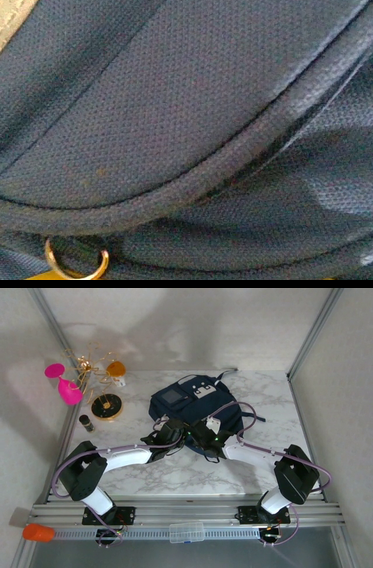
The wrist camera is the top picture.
Point (365,157) sits 3 inches from the camera.
Looking through the camera, point (368,203) is about 3 inches away.
Point (29,244) lies at roughly 3 inches from the camera.
The distance between the lens and point (186,278) is 3 inches.
From the lens, point (343,251) is about 3 inches away.
